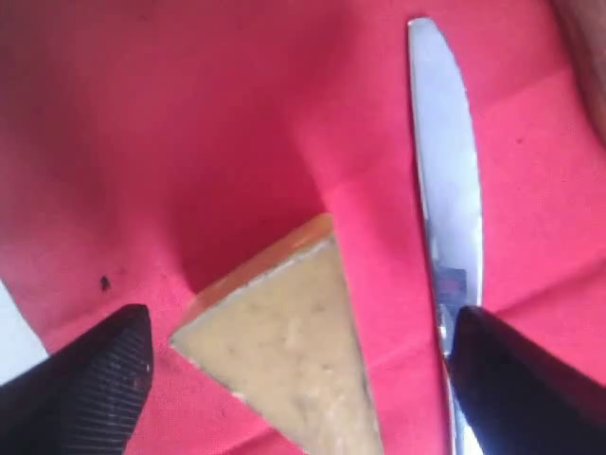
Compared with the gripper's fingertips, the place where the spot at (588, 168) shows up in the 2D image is higher.
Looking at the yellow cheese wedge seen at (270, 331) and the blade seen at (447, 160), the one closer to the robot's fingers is the yellow cheese wedge.
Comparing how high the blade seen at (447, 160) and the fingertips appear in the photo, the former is higher.
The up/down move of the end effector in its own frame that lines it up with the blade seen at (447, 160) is 37 mm up.
